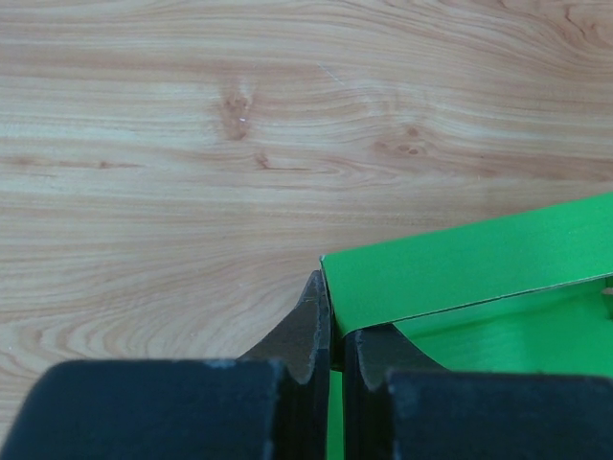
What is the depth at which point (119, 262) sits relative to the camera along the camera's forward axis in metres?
0.192

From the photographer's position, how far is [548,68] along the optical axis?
22.2 cm

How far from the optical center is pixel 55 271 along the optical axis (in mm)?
191

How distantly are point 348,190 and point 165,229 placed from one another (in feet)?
0.286

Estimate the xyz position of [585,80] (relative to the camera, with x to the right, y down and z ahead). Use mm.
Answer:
(157, -85, 219)

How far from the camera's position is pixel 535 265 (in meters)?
0.095

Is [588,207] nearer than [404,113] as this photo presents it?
Yes

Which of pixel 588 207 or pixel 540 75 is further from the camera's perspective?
pixel 540 75

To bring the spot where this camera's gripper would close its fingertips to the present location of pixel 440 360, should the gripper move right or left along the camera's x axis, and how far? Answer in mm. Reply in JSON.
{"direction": "right", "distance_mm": 45}

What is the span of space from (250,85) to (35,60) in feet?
0.370

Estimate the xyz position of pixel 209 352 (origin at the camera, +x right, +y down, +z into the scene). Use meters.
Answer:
(-0.041, 0.052, 0.178)

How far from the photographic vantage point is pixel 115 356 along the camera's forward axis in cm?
17.8

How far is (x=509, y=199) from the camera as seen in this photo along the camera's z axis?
19.7cm

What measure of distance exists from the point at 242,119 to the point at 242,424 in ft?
0.650

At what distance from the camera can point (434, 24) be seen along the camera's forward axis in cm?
23.3

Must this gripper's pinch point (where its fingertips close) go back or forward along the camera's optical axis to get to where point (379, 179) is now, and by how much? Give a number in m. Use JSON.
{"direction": "forward", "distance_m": 0.053}

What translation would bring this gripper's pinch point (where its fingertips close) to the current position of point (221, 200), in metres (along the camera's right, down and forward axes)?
(-0.051, -0.033, 0.051)

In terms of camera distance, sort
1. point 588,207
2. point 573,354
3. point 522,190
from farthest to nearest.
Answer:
point 522,190, point 573,354, point 588,207

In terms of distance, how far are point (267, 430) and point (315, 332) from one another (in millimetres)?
62

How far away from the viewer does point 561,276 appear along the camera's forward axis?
3.67 inches

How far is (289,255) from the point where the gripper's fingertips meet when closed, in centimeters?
4.6

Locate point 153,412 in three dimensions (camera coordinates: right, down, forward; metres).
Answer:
(-0.011, 0.014, 0.032)

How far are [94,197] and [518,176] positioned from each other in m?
0.207

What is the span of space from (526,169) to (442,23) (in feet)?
0.325

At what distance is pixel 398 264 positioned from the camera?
101 millimetres

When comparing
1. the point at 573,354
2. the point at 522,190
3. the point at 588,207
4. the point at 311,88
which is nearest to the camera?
the point at 588,207

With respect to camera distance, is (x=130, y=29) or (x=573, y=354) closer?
(x=573, y=354)
